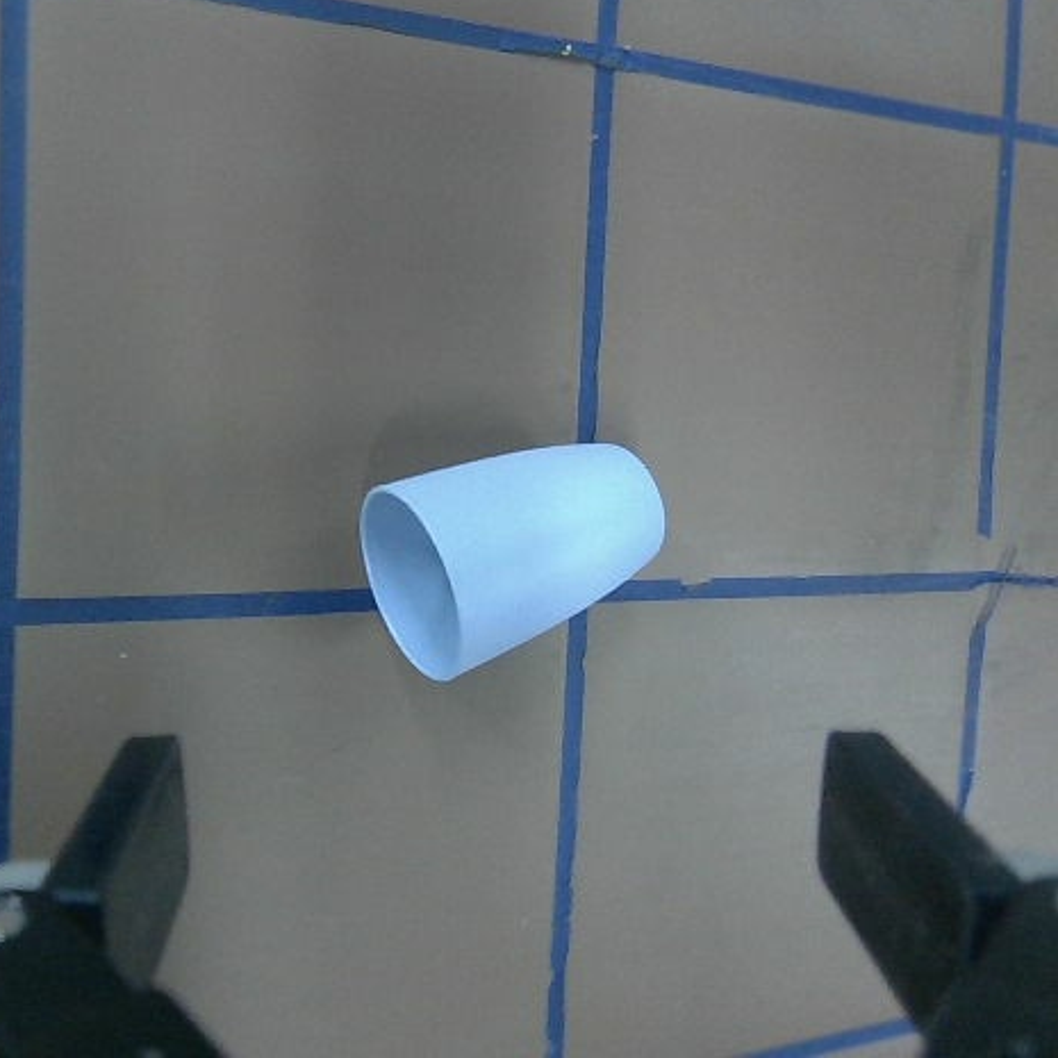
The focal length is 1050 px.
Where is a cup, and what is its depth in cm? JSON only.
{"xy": [488, 551], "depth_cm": 36.9}
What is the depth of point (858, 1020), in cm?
53.3
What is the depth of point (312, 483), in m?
0.43
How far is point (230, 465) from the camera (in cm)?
41.3
